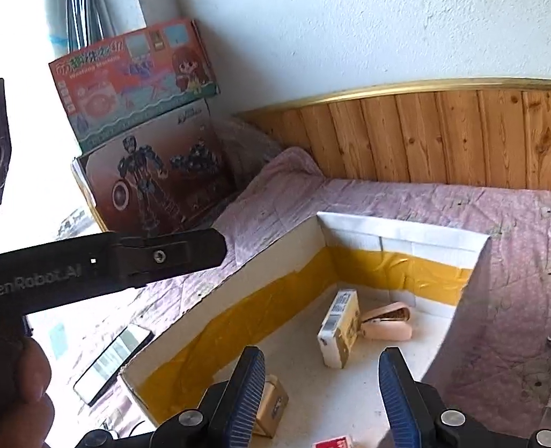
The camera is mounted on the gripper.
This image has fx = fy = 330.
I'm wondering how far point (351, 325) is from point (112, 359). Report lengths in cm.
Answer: Approx. 40.6 cm.
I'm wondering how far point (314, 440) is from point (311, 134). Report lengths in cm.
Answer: Approx. 74.1 cm.
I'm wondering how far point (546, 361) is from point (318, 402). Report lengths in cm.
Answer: Approx. 24.6 cm.
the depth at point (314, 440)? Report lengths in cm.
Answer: Approx. 25.9 cm.
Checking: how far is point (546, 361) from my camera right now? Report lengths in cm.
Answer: Approx. 22.6 cm.
